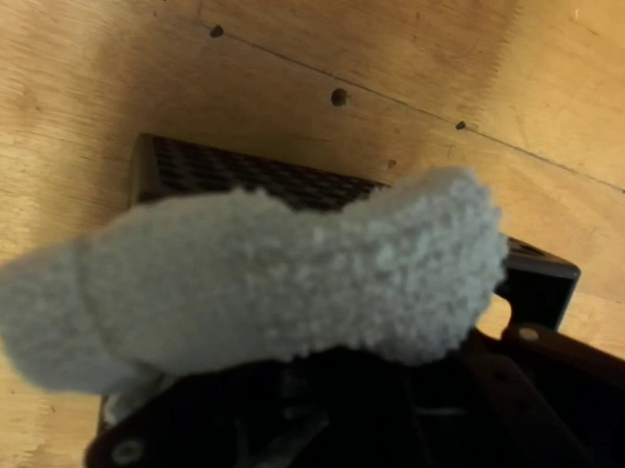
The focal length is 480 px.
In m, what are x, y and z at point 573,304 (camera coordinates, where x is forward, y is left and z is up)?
(0.357, -0.185, -0.051)

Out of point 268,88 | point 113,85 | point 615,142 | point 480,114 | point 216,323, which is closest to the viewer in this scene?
point 216,323

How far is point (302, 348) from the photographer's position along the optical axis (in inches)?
3.83

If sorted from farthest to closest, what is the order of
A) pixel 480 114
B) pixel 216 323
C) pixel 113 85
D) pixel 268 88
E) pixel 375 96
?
pixel 480 114, pixel 375 96, pixel 268 88, pixel 113 85, pixel 216 323

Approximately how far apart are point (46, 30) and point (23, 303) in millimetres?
161

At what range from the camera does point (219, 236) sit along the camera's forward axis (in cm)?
9.4

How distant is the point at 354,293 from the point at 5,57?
7.78 inches

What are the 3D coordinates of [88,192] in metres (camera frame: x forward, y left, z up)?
(0.228, 0.108, 0.020)

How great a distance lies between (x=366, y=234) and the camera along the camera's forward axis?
0.304ft

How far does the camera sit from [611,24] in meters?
0.301

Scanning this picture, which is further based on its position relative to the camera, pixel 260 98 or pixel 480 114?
pixel 480 114

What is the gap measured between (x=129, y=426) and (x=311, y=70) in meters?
0.203

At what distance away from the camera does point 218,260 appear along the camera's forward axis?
3.66 inches

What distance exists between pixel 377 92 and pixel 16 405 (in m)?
0.251

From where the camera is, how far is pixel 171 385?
0.100 metres

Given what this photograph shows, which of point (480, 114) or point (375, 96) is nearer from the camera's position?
point (375, 96)

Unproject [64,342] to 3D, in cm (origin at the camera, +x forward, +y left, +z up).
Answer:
(9.6, 5.1, -2.2)

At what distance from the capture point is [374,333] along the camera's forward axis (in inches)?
3.89

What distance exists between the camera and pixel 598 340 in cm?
37.7

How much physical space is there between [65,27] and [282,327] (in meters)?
0.187

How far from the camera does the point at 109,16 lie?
0.211 metres

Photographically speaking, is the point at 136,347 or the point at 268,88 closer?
the point at 136,347

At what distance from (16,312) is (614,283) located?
38.9cm
